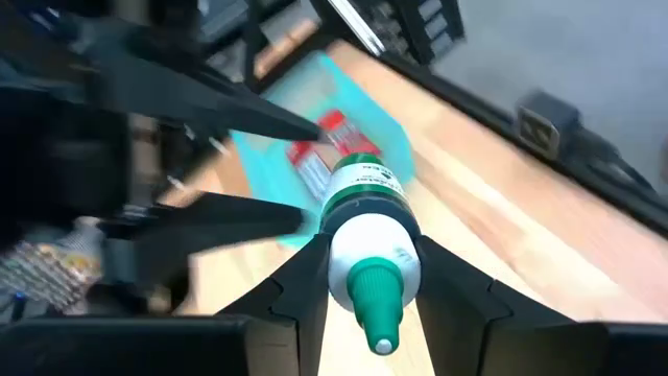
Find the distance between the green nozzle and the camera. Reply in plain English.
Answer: 3.4in from the camera.
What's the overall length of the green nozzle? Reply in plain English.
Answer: Estimated 0.9in.
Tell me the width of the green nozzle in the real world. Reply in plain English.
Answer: About 0.5in, judging by the image.
